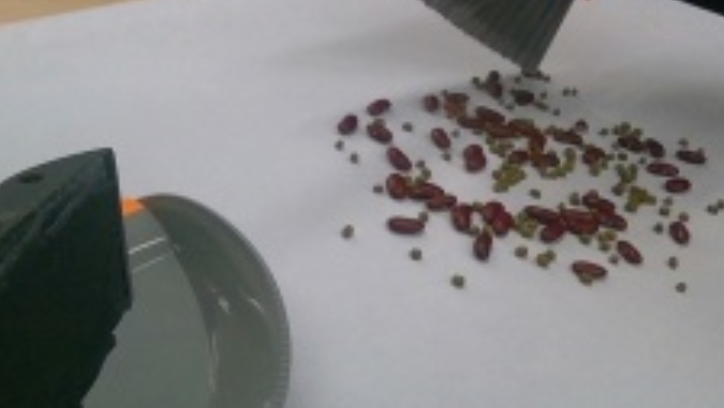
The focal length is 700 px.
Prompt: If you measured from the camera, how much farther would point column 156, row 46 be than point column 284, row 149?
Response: 73mm

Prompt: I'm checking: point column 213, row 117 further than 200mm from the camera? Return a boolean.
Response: true

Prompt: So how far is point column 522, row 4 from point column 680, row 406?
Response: 236mm

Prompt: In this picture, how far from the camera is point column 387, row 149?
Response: 350mm

